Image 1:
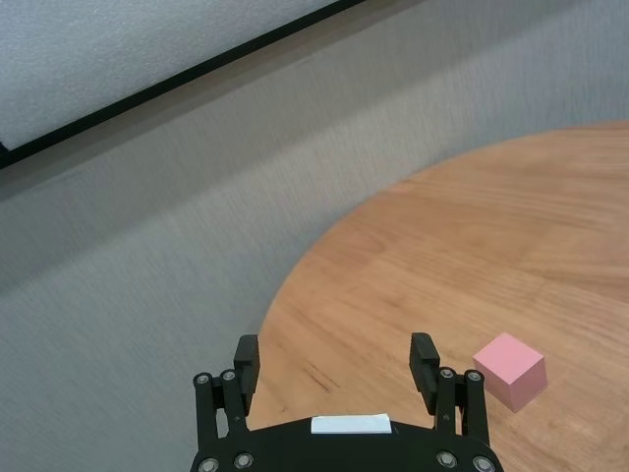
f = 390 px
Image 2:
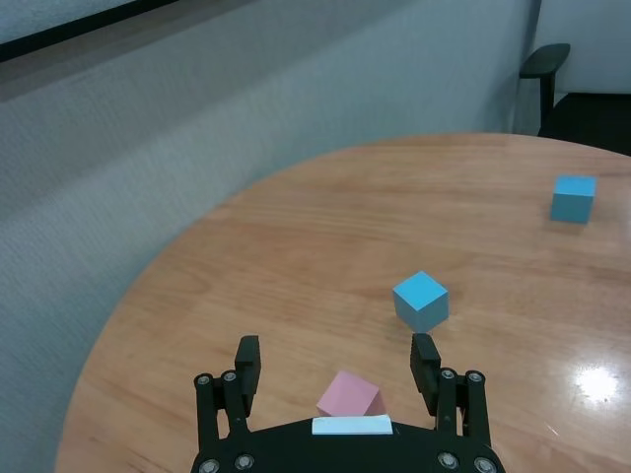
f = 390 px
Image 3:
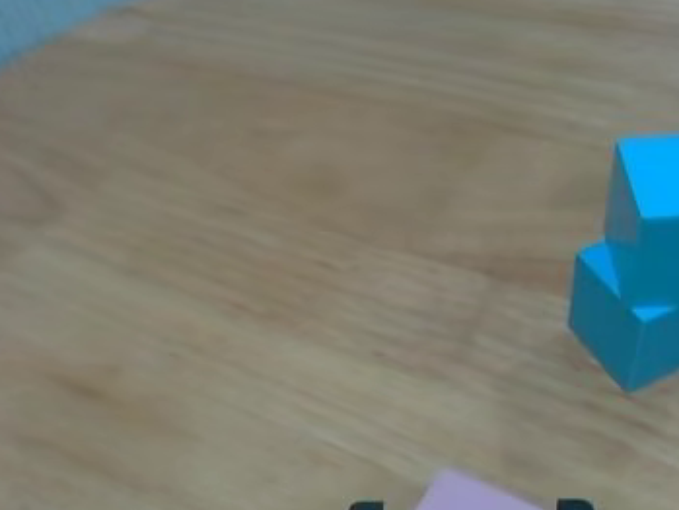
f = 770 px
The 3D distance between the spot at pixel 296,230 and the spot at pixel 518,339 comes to 9 centimeters.
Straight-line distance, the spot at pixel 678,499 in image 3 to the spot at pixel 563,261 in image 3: 9 centimeters.
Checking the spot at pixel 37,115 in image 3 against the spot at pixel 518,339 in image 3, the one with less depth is the spot at pixel 518,339 in image 3.
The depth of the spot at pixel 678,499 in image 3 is 18 centimeters.
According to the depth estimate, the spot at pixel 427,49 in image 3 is 35 centimeters from the camera.
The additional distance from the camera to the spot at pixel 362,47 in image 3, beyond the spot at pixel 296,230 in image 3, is 9 centimeters.
